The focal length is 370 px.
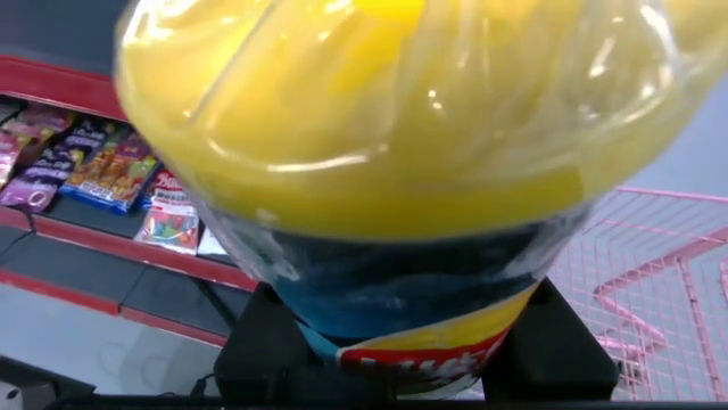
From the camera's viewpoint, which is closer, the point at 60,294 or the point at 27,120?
the point at 27,120

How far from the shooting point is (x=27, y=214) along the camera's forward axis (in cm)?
74.7

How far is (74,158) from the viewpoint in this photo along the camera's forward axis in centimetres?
81.0

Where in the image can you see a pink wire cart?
[671, 285]

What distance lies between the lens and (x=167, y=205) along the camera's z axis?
725 millimetres

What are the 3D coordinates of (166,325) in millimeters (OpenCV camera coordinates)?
(-549, 336, 1053)

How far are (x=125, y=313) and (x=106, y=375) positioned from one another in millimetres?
160

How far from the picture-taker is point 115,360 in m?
1.02

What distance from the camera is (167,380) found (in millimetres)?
1003

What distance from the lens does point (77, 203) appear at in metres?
0.75

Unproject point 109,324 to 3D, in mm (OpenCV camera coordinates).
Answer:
(-721, 338, 1070)

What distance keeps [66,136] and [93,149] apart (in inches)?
4.10

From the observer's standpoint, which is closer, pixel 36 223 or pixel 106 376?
pixel 36 223

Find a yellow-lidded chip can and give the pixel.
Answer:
[398, 137]

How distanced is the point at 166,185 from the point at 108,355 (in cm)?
61.9

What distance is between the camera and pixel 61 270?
1.09 metres

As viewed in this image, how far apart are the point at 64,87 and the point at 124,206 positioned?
0.42 m

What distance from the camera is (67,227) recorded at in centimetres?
73.6

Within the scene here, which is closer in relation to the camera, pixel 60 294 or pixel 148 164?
pixel 148 164
